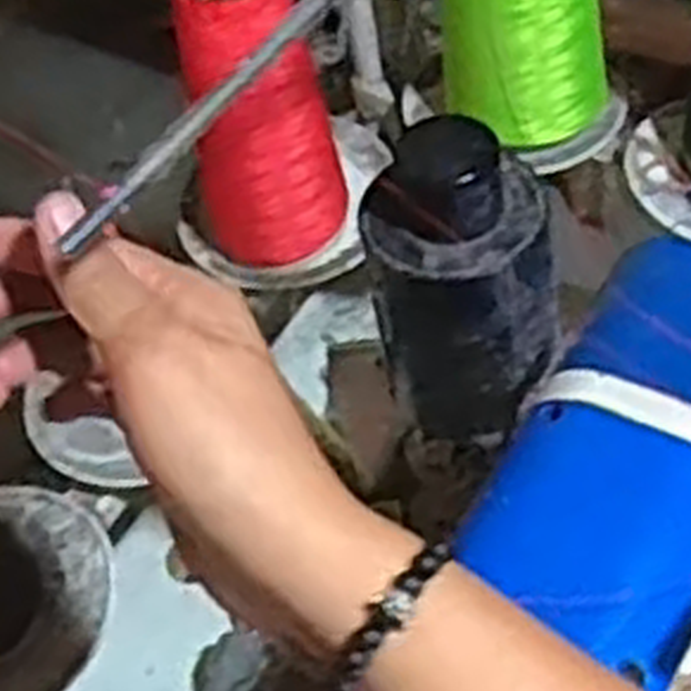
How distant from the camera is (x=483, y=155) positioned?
0.509 m

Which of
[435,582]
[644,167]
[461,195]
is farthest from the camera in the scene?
[644,167]

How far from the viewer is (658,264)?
0.563 m

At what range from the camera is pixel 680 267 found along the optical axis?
0.564 metres

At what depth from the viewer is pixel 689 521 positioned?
503mm

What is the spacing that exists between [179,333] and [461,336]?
17.1 cm

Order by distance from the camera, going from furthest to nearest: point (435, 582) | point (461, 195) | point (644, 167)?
point (644, 167), point (461, 195), point (435, 582)

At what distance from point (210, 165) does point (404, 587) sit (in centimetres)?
39.6

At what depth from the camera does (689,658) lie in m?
0.494

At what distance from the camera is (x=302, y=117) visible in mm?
699

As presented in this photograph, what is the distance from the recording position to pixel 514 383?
552 millimetres

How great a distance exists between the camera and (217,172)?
719 millimetres

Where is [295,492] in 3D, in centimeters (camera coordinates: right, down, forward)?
(-1.3, 3.9, 38.1)

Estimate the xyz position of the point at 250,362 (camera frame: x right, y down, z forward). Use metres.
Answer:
(-0.026, 0.004, 0.392)

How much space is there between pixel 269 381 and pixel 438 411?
196 millimetres

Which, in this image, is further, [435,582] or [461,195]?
[461,195]

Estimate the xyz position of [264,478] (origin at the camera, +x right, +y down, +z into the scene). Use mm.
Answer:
(-21, 35, 379)

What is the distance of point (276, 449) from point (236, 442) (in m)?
0.012

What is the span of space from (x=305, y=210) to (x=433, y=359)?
0.209 meters

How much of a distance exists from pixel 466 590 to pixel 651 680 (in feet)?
0.443

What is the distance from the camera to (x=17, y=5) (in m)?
2.592
